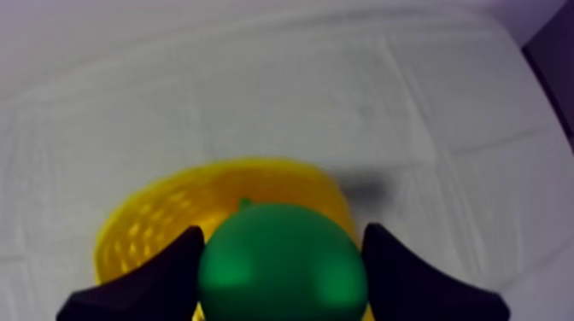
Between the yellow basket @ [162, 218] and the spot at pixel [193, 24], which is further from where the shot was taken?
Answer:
the spot at pixel [193, 24]
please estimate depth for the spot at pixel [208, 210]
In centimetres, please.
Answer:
28.7 cm
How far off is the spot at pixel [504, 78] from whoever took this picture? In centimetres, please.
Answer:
40.5 cm
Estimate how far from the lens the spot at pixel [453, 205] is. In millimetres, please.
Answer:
333 mm
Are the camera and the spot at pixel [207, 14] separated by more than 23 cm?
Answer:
yes
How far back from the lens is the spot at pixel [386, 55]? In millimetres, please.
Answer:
385 mm
